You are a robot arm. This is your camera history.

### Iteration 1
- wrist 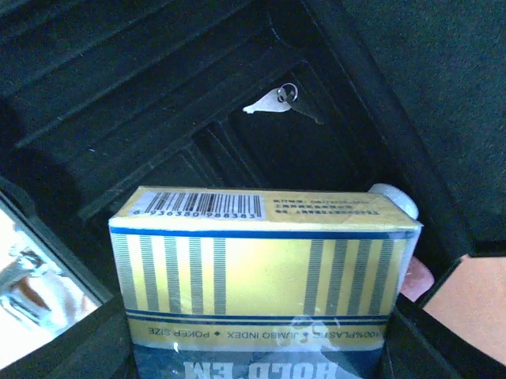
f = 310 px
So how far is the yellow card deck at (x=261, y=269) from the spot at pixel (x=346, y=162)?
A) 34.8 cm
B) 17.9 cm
B
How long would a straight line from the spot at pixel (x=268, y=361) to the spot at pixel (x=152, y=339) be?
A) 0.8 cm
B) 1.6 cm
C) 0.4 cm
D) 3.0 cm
D
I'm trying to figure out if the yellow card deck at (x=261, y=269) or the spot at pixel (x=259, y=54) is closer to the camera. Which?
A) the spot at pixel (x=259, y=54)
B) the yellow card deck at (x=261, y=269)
B
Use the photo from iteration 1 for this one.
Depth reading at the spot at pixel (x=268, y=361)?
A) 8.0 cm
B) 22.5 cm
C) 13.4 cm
A

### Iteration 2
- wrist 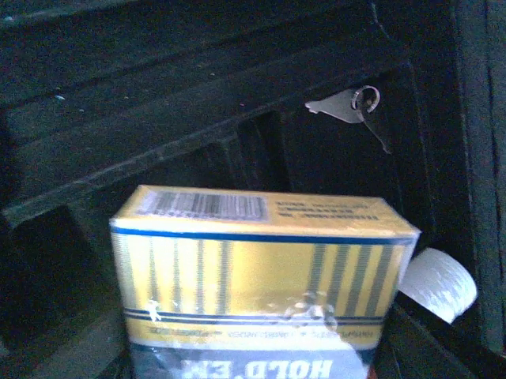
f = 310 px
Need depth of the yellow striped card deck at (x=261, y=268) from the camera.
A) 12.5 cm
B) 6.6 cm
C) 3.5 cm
B

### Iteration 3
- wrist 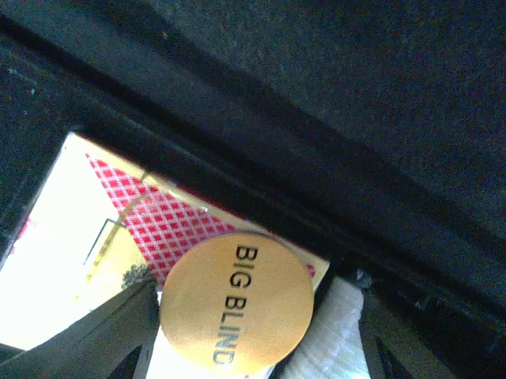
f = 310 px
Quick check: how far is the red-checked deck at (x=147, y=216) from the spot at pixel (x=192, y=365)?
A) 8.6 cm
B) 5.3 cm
B
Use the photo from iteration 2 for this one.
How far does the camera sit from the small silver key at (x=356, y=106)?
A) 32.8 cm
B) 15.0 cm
B

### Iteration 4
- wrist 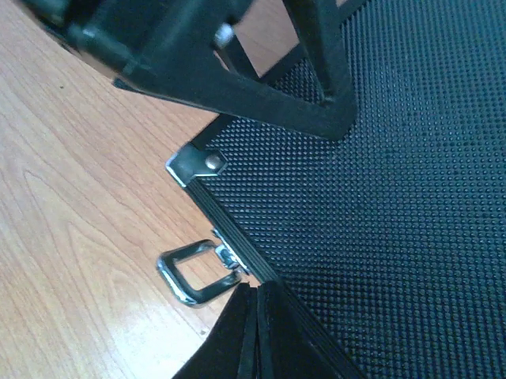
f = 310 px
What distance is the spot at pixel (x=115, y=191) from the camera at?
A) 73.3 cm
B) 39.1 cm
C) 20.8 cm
C
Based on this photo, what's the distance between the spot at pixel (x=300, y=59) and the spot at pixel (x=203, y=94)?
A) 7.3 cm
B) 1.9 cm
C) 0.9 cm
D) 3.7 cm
A
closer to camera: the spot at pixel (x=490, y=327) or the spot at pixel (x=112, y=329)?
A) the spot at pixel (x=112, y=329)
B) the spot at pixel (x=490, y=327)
B

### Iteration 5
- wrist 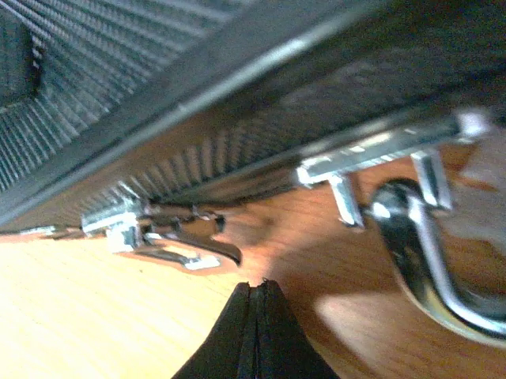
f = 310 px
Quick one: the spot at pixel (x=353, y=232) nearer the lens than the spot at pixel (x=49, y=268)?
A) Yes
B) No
A
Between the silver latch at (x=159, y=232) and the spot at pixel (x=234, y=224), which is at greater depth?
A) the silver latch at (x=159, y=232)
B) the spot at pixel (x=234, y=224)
B
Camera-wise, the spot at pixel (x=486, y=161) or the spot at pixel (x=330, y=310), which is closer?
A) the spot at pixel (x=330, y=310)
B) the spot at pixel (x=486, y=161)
B
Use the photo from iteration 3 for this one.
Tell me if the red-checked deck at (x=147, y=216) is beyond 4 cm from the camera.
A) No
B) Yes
B
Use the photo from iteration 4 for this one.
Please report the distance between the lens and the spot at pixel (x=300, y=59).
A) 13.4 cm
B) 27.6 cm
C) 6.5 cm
A
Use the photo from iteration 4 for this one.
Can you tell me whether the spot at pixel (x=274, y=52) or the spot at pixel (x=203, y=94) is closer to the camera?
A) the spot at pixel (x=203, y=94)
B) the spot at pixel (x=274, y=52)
A
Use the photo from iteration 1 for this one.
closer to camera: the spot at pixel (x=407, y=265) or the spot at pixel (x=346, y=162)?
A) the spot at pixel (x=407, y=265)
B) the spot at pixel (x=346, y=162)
A
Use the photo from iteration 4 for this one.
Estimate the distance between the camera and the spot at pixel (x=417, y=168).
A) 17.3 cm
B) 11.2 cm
B
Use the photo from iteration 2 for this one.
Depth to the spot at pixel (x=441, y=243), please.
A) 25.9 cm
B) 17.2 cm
B
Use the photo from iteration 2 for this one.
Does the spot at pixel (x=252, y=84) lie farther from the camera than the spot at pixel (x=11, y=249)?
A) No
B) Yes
B
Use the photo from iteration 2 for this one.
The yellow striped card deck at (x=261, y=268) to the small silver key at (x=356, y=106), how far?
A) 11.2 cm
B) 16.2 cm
A
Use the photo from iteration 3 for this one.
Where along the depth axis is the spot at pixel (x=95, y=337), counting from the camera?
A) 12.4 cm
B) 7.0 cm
B
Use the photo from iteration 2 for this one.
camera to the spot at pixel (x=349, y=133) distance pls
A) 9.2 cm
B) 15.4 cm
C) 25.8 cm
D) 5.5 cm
B
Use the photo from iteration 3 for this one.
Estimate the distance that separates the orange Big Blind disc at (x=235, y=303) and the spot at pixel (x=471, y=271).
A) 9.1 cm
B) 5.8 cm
A
